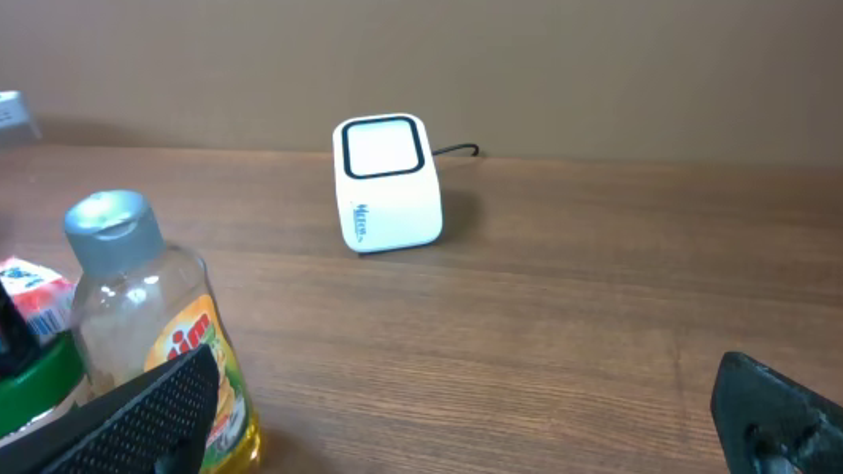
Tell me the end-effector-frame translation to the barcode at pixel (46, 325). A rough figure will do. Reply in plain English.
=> The gripper should go 7 in to the left, 3 in down and 4 in forward.
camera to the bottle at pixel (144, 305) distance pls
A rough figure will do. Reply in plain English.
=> About 8 in.
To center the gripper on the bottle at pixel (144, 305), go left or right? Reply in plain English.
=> The answer is left.
